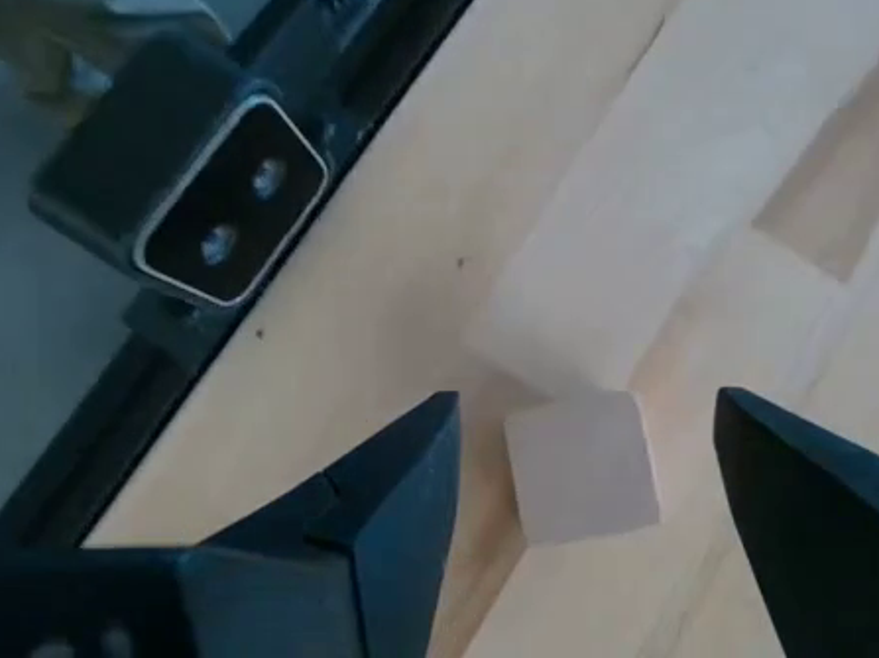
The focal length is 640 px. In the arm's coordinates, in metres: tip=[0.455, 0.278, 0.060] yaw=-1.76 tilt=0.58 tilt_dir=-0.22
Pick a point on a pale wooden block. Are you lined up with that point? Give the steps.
Pale wooden block: at (586, 490)
Spot straight below the gripper: (575, 423)
Offset right in the picture ≈ 0.002 m
Offset up in the picture ≈ -0.015 m
Picture right, in the arm's axes = (cos(yaw), sin(yaw)) = (cos(-1.76), sin(-1.76)) = (-0.188, -0.982)
Picture up, in the arm's axes = (-sin(yaw), cos(yaw)) = (0.982, -0.188)
Move = offset right · picture right + offset up · picture up = 0.002 · (-0.188, -0.982) + (-0.015) · (0.982, -0.188) = (-0.015, 0.001) m
Target = tip + move = (0.455, 0.278) + (-0.015, 0.001) = (0.440, 0.279) m
Length of the move = √((-0.015)² + 0.001²) = 0.015 m
Lined up (within 0.02 m)? 0.015 < 0.02, so yes
